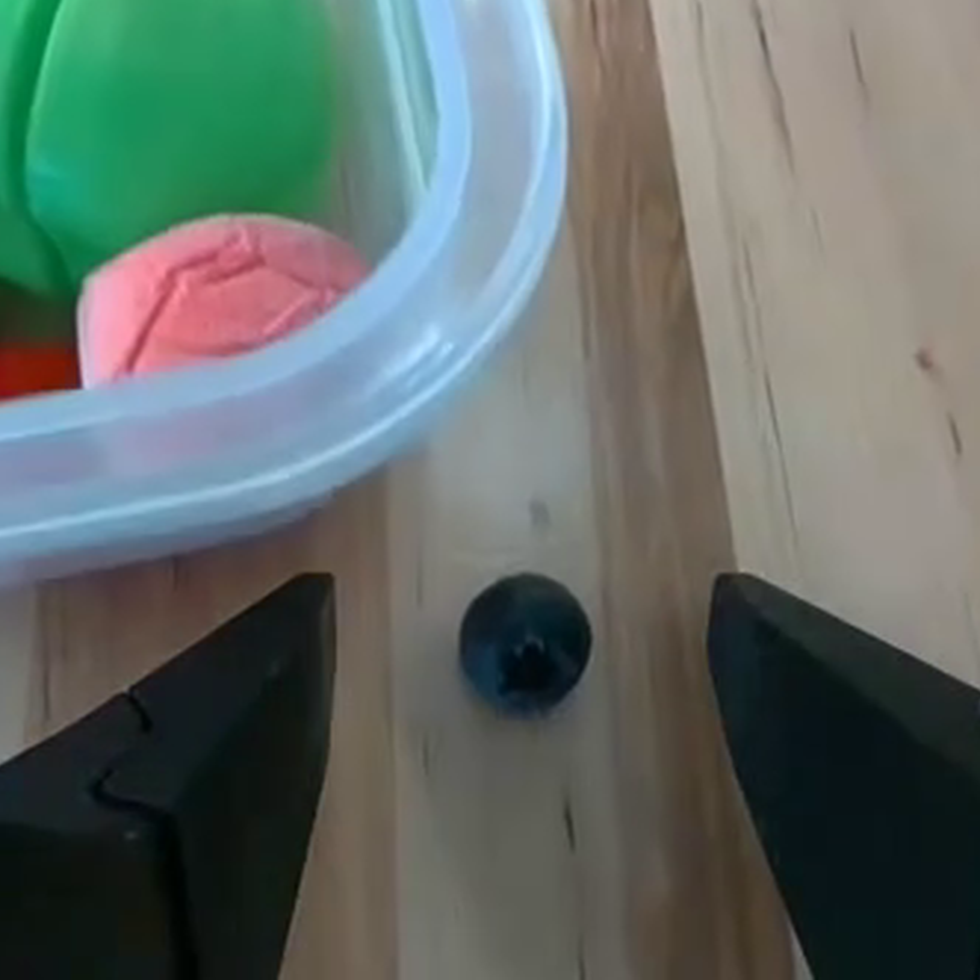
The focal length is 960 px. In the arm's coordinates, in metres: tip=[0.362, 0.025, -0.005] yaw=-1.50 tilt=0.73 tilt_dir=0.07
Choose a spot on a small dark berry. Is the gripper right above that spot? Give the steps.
Small dark berry: at (526, 642)
Where the gripper would land: (543, 626)
Offset right in the picture ≈ -0.002 m
Offset up in the picture ≈ -0.002 m
Picture right, in the arm's axes = (cos(yaw), sin(yaw)) = (cos(-1.50), sin(-1.50)) = (0.071, -0.997)
Picture up, in the arm's axes = (-sin(yaw), cos(yaw)) = (0.997, 0.071)
Move = offset right × picture right + offset up × picture up = -0.002 × (0.071, -0.997) + (-0.002) × (0.997, 0.071) = (-0.002, 0.002) m
Goal = tip + move = (0.362, 0.025) + (-0.002, 0.002) = (0.360, 0.027) m
Distance to move = √((-0.002)² + 0.002²) = 0.003 m
Lined up (within 0.02 m)? 0.003 < 0.02, so yes
